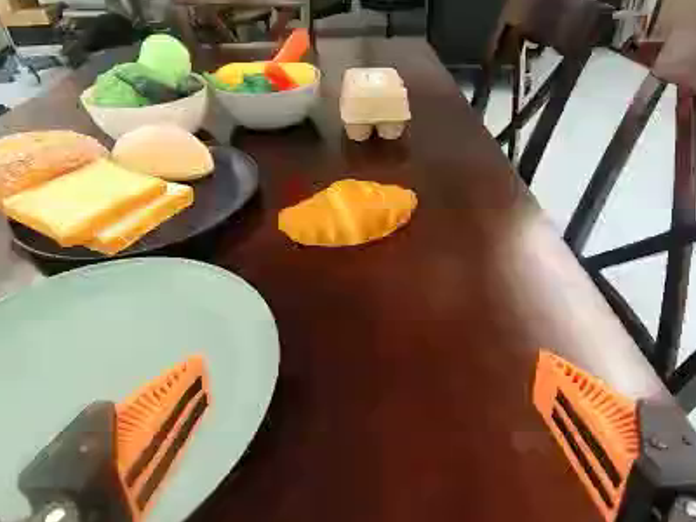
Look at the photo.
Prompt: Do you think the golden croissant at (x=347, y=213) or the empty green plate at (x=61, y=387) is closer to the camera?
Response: The empty green plate

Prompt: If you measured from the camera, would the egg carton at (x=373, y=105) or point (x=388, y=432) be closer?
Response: Point (x=388, y=432)

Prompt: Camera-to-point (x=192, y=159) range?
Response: 48.6 cm

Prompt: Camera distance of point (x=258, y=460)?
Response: 24.0 cm

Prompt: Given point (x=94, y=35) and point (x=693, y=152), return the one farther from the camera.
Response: Point (x=94, y=35)

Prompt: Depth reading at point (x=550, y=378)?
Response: 16.2 cm

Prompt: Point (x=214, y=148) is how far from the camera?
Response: 54.9 cm

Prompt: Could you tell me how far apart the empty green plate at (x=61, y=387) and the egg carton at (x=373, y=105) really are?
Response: 46.0 cm

